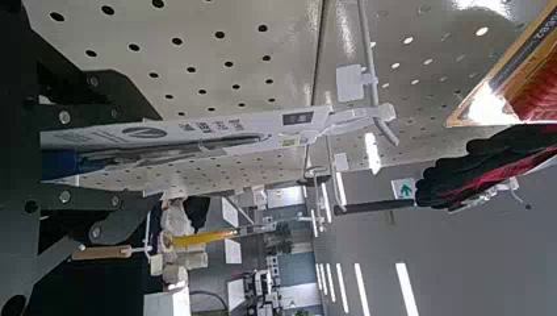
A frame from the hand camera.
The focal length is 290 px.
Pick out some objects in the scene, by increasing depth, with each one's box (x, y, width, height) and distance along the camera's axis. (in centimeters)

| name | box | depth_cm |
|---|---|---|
| metal pegboard hook | [357, 0, 42, 146] | 15.4 |
| yellow handled tool | [171, 230, 67, 18] | 44.0 |
| ceiling light | [395, 262, 24, 54] | 291.4 |

